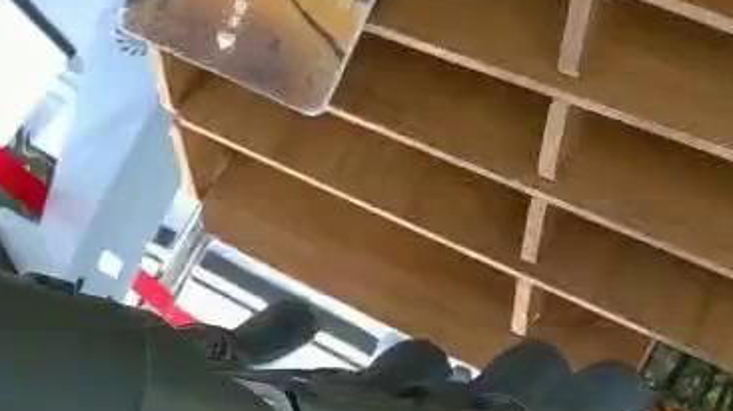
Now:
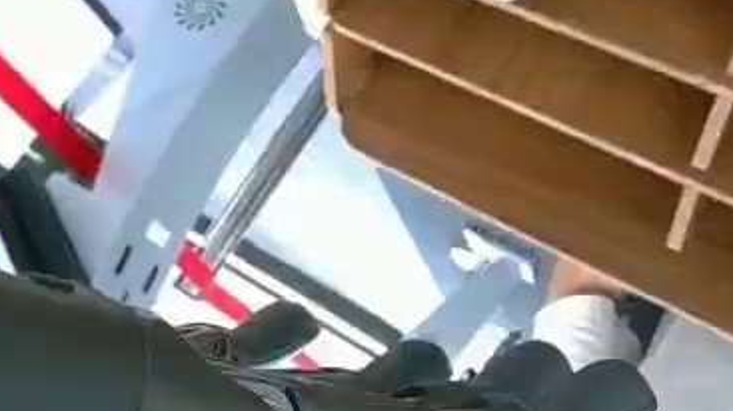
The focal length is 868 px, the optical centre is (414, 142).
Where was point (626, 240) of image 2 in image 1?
[476, 324]
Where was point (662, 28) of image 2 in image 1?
[477, 130]
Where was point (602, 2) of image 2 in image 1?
[420, 104]
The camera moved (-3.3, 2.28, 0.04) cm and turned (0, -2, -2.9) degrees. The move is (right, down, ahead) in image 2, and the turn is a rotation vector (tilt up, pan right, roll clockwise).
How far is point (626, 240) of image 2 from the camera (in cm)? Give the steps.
Match in image 1: (476, 324)
Lens distortion: small
Corrected for the turn = (476, 324) rotated by (0, 2, 2.9) degrees = (497, 328)
Disparity in x = 497 - 626 = -129 px
Pixels from centre = 497 - 414 = 83 px
Depth = (focal length × move right - pixels from centre × move ahead) / disparity = (868 × (-3.3) - 83 × 0.04) / (-129) = (-2864.4 - 3.32) / (-129) = -2867.72 / (-129) = 22.2 cm
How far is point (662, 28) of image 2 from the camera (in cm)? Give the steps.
Match in image 1: (477, 130)
Lens distortion: small
Corrected for the turn = (477, 130) rotated by (0, 2, 2.9) degrees = (508, 134)
Disparity in x = 508 - 662 = -154 px
Pixels from centre = 508 - 414 = 94 px
Depth = (focal length × move right - pixels from centre × move ahead) / disparity = (868 × (-3.3) - 94 × 0.04) / (-154) = (-2864.4 - 3.76) / (-154) = -2868.16 / (-154) = 18.6 cm
